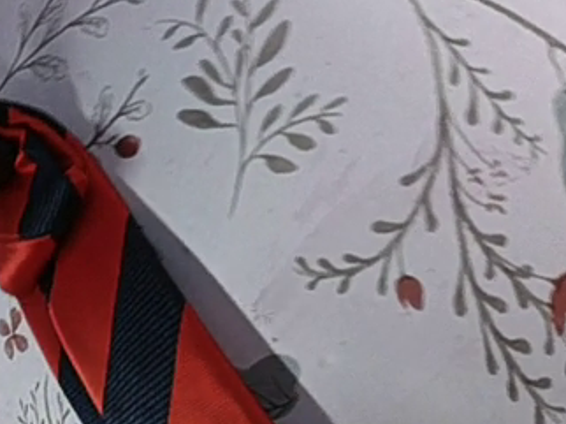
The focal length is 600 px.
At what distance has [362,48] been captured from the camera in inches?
4.45

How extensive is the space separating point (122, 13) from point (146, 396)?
0.312 ft

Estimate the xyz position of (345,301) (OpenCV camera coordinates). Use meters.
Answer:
(0.012, 0.016, 0.109)

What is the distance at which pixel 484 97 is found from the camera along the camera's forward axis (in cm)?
10.1

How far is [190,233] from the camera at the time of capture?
128mm

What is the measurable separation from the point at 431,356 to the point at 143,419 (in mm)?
59

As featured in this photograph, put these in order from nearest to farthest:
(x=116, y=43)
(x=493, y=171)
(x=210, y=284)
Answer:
(x=493, y=171), (x=210, y=284), (x=116, y=43)

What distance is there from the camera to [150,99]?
0.138 m

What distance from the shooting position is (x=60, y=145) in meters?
0.141

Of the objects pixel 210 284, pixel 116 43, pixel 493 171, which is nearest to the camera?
pixel 493 171

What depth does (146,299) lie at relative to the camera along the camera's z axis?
4.85 inches

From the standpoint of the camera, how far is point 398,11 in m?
0.110

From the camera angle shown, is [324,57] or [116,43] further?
[116,43]

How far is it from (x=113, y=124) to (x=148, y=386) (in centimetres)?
6.4

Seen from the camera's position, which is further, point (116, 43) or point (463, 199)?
point (116, 43)

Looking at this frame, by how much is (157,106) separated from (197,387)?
0.065 metres

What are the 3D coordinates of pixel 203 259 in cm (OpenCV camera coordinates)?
(-1.7, 1.0, 12.5)

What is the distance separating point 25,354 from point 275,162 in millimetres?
90

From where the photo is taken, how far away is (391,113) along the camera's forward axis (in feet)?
0.358

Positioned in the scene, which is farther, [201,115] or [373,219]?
[201,115]

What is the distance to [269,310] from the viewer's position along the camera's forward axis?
11.7 centimetres

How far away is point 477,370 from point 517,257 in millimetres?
20

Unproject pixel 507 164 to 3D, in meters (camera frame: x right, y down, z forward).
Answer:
(0.038, -0.008, 0.098)
